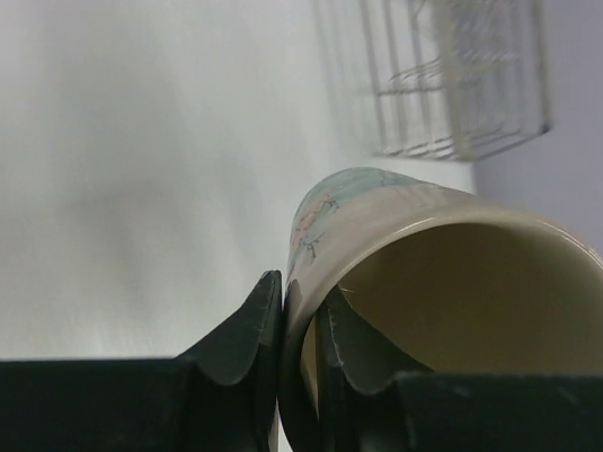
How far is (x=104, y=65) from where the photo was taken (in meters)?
0.272

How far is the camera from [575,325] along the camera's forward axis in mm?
125

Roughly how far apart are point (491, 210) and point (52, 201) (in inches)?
9.31

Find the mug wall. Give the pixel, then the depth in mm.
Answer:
[460, 283], 170 mm

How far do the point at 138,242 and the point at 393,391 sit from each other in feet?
0.892

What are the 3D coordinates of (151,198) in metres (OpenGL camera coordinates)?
(-0.100, 0.018, -0.293)

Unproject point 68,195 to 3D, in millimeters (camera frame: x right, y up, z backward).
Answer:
(-136, 18, -254)

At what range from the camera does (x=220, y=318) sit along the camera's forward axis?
13.02 inches

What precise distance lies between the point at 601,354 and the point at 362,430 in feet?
0.329

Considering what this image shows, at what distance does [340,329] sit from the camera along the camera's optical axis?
0.093 meters

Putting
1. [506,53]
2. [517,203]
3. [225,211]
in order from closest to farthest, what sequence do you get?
[225,211]
[506,53]
[517,203]

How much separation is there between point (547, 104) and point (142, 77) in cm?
57.3

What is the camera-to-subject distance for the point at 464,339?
0.163 metres

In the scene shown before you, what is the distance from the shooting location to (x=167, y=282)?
11.79 inches

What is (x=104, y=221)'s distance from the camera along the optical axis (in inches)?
10.57

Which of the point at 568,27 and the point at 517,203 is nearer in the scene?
the point at 568,27

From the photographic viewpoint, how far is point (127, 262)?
0.279 metres

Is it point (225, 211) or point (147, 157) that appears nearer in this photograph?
point (147, 157)
